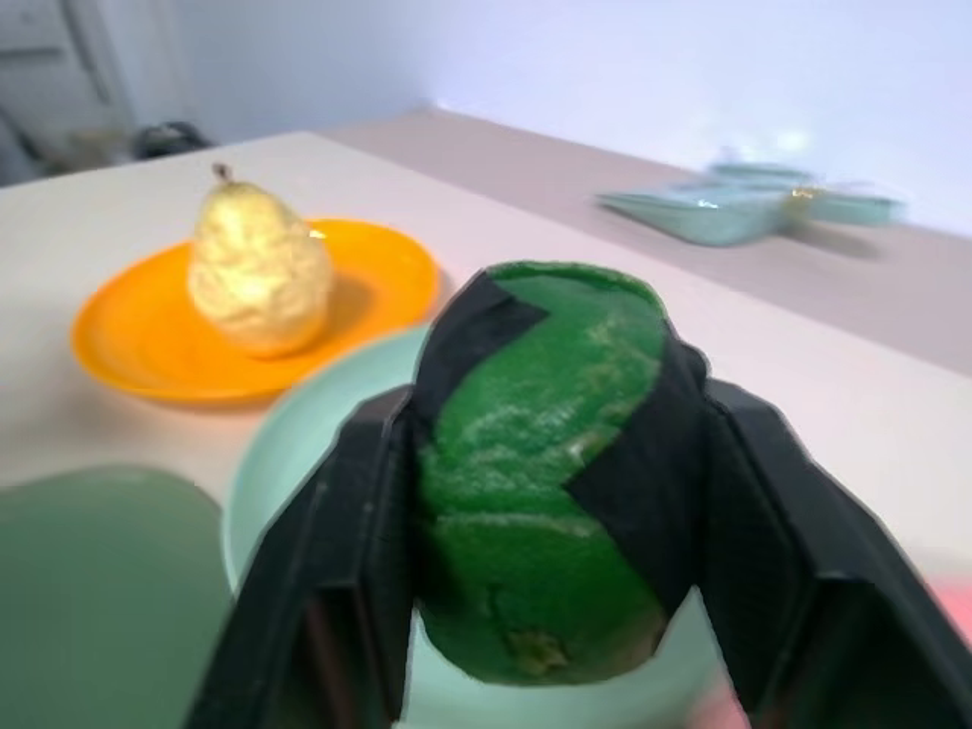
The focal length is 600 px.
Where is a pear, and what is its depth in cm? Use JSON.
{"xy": [261, 272], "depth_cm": 28.2}
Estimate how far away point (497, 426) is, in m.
0.07
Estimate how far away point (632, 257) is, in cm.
40.8
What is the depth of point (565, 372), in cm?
6.9
